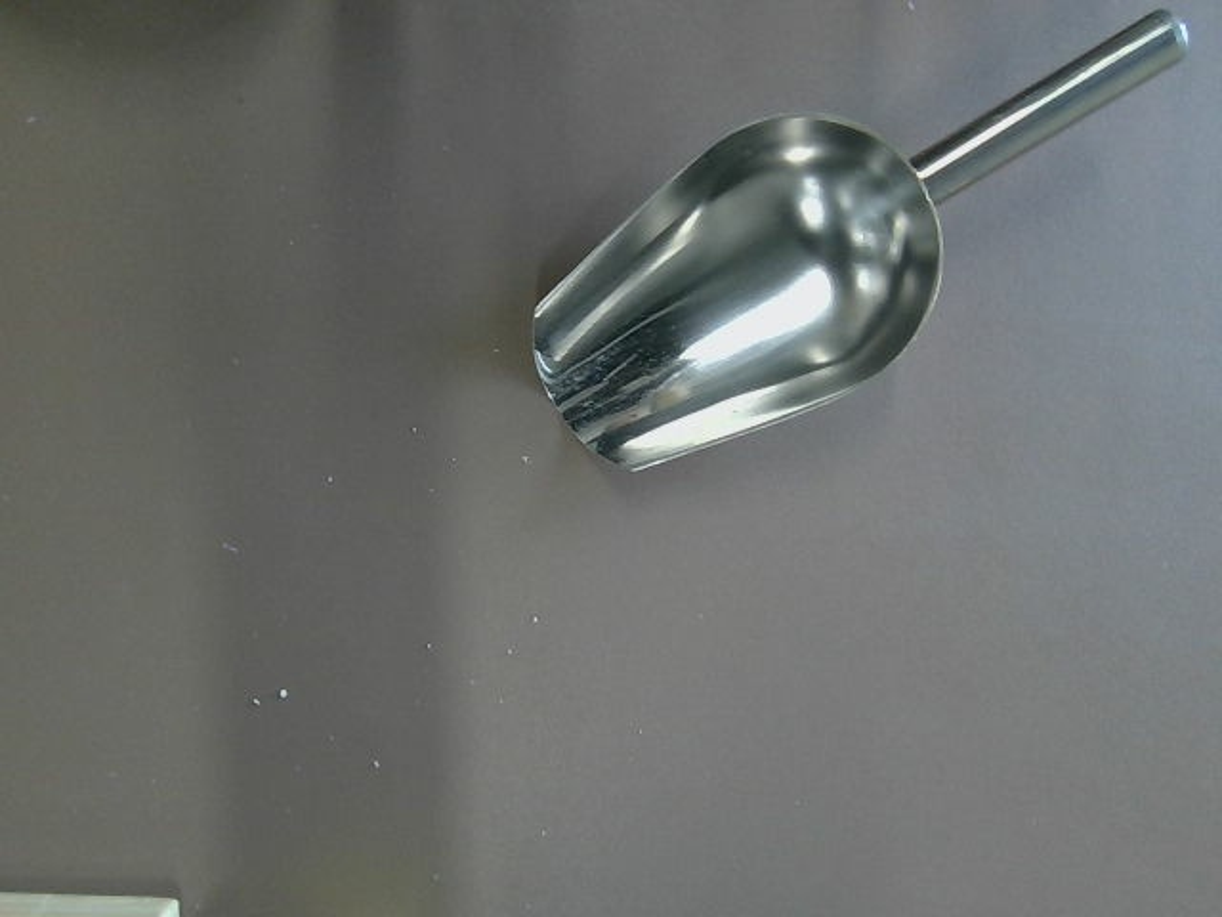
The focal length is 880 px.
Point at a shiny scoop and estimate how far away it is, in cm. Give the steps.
Location: (747, 306)
Endpoints: (784, 117), (934, 298)
Size in pixels = √((934 - 784)² + (298 - 117)²) = 235 px
Actual size ≈ 8.1 cm
Depth = focal length × actual size / size in pixels = 880 × 8.1 / 235 = 30.3 cm
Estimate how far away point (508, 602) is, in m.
0.345
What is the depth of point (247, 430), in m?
0.337
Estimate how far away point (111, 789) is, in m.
0.346
